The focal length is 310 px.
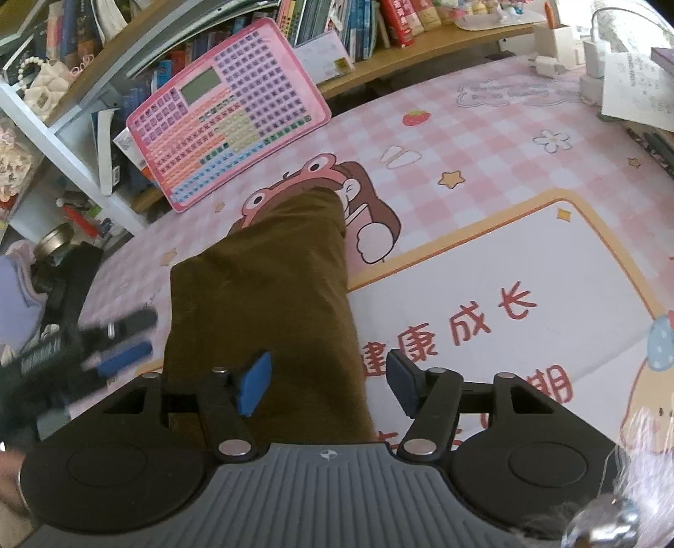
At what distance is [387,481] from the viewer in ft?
0.16

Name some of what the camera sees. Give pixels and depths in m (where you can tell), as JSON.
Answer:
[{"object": "brown garment", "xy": [269, 303]}, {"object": "pink checked table", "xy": [496, 138], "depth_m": 0.267}, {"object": "bookshelf", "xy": [84, 168], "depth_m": 0.442}, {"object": "cartoon frog-hat girl", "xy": [357, 211], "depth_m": 0.297}, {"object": "pink keyboard toy", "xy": [228, 114], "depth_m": 0.426}]

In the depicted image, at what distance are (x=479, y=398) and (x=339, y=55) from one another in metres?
0.51

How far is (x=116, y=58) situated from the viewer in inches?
14.44

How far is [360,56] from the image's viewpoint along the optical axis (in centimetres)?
43.8

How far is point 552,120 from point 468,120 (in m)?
0.10

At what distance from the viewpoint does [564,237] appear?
0.18 meters

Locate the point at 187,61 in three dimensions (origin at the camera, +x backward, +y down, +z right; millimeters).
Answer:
(-404, -380, -240)

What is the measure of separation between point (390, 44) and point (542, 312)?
52.0 centimetres

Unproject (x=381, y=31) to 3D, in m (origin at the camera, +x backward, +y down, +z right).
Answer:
(-0.410, -0.430, 0.094)

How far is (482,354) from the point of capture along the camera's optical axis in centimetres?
17.6

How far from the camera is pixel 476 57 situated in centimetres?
46.2

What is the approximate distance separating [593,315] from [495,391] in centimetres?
14.3

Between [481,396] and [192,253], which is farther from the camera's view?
[192,253]

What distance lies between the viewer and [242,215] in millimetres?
394

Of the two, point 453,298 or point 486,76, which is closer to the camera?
point 453,298

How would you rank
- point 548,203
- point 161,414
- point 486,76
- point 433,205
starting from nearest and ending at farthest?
point 161,414 → point 548,203 → point 433,205 → point 486,76

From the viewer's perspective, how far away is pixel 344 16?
0.38 meters
